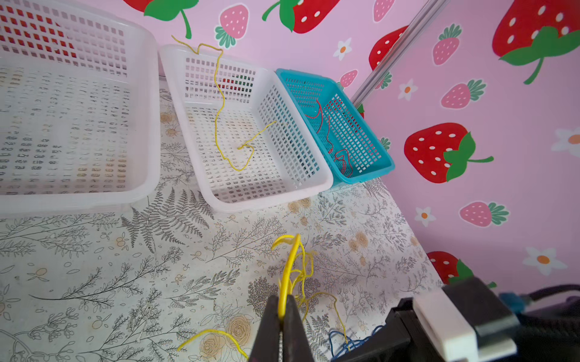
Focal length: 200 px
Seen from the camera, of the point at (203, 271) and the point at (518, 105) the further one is the point at (518, 105).
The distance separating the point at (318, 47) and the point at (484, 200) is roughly sixty-one centimetres.
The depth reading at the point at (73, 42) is thirty-five centimetres.
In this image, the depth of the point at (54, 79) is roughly thirty-six centimetres.
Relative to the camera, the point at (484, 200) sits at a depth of fifty-five centimetres.
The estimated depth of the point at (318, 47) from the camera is sixty centimetres.
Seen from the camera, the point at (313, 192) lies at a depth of thirty-seven centimetres.
